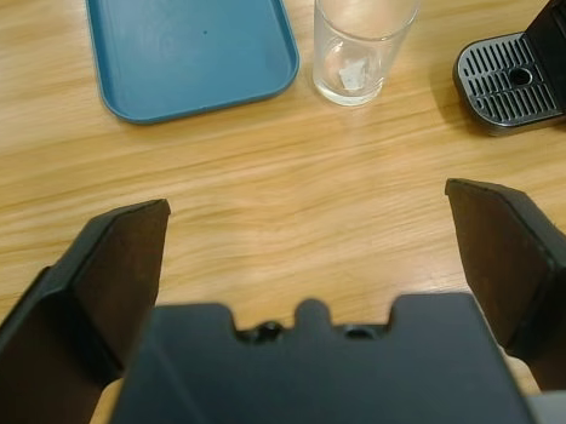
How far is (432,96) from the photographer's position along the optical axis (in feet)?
1.056

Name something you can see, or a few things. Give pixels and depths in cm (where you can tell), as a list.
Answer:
- glass (361, 28)
- teal tray (186, 17): 34.3 cm

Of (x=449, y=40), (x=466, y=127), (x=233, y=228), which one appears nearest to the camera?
(x=233, y=228)

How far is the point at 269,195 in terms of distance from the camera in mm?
298

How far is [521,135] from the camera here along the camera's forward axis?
31.0 cm

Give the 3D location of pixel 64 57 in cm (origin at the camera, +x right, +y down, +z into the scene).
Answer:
(-19.4, -13.7, 33.5)

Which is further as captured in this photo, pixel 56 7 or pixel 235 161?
pixel 56 7

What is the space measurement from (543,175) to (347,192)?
6.77 inches

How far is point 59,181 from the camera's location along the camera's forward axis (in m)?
0.304

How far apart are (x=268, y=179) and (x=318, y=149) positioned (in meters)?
0.050

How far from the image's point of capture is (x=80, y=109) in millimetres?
321

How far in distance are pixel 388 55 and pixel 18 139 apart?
0.306m

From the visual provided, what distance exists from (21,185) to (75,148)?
0.169 ft

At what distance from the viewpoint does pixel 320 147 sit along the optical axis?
309 millimetres

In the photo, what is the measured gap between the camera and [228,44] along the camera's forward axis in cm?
33.5

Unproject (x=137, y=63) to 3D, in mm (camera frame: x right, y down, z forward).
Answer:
(-128, -131, 330)

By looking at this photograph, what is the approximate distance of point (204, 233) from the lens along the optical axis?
0.951 ft

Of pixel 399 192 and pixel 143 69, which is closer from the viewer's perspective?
pixel 399 192
